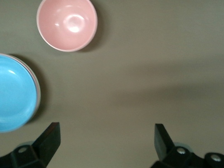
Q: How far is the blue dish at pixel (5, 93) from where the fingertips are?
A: About 39.7 cm
